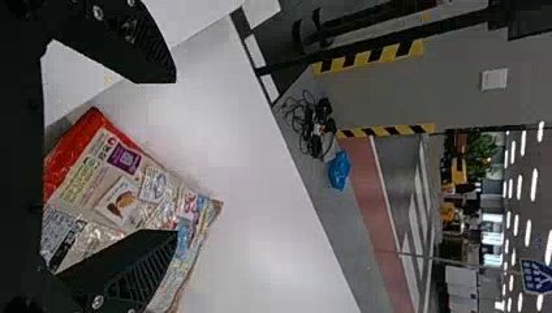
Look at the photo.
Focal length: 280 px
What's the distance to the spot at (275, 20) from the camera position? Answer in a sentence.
The camera is separated from the spot at (275, 20) by 184.8 centimetres.
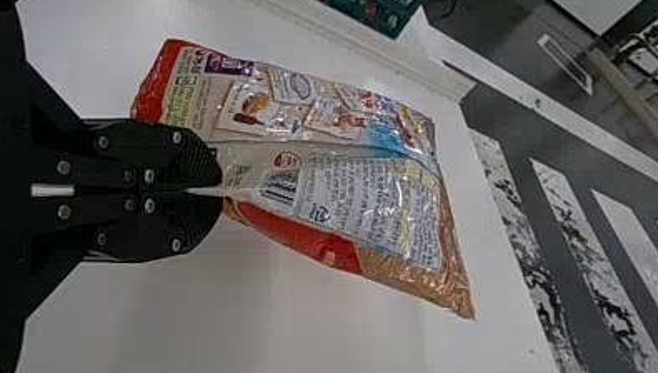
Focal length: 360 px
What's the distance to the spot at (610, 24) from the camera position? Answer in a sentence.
The camera is separated from the spot at (610, 24) by 866.1 centimetres.
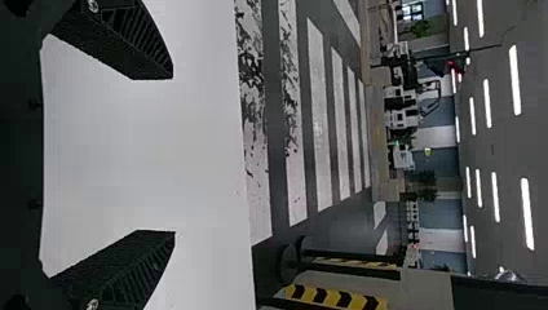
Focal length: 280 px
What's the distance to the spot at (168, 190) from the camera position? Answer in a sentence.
The camera is separated from the spot at (168, 190) by 42.1 centimetres.
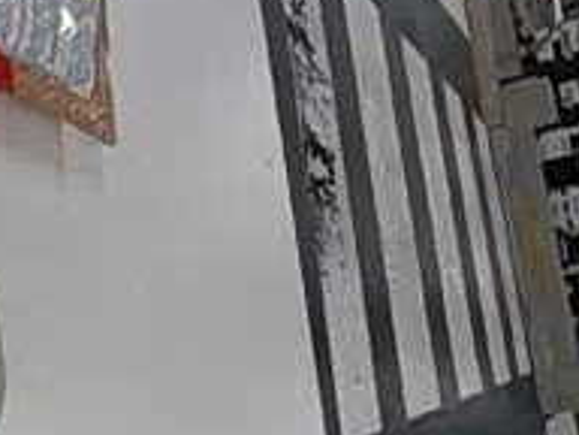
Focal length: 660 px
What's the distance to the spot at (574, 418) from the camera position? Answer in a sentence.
The camera is separated from the spot at (574, 418) by 782.8 centimetres.
